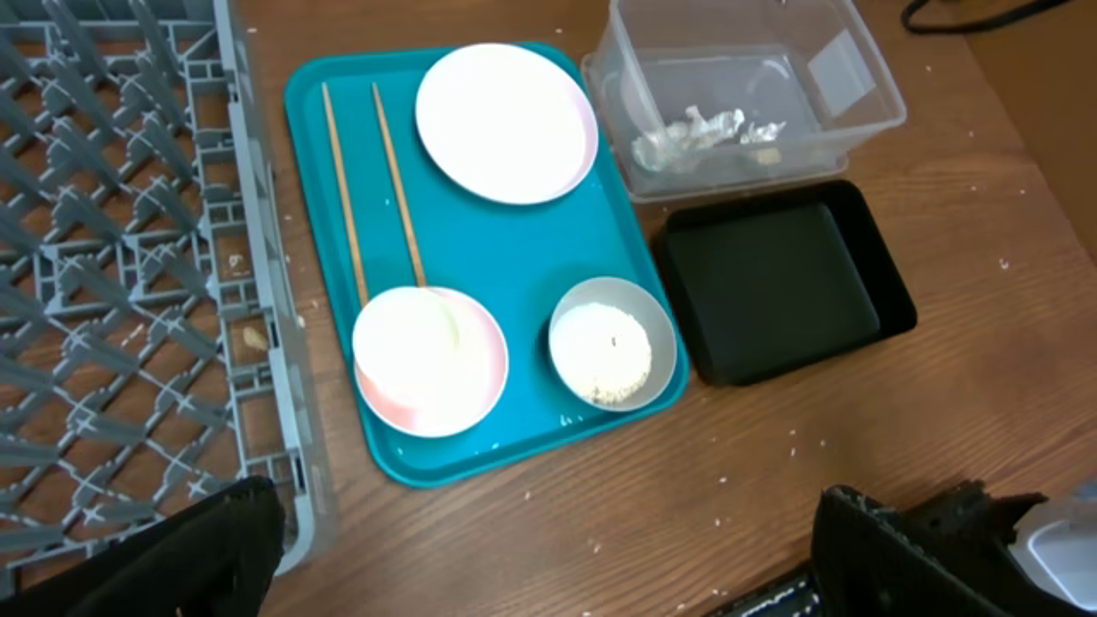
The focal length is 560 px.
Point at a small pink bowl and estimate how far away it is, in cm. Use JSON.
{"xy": [467, 401], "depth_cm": 44.2}
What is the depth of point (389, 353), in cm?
39.4
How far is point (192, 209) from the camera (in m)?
0.464
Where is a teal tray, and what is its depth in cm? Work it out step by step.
Position in the image: (508, 254)
Edges: (328, 287), (628, 201)
Apparent size = √((628 − 328)² + (287 − 201)²) = 312 px
True size ≈ 30.5 cm
Distance = focal length × true size / apparent size = 560 × 30.5 / 312 = 54.7 cm
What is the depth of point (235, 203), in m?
0.464
